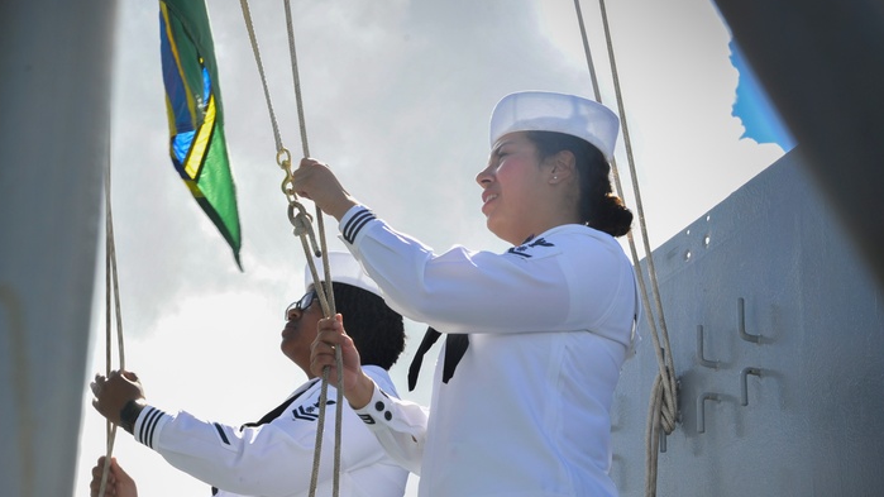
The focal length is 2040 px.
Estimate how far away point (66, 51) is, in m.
2.169
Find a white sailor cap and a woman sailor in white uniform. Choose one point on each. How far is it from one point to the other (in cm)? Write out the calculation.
White sailor cap: at (555, 118), depth ≈ 423.0 cm
Woman sailor in white uniform: at (512, 426), depth ≈ 374.7 cm
Offset in the image plane ≈ 63.3 cm
Depth offset = 423.0 − 374.7 = 48.3 cm
Straight-line distance = √(offset in the image plane² + depth offset²) = √(63.3² + 48.3²) = 79.6 cm
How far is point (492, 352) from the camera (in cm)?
386.8
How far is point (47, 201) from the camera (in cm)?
214.2
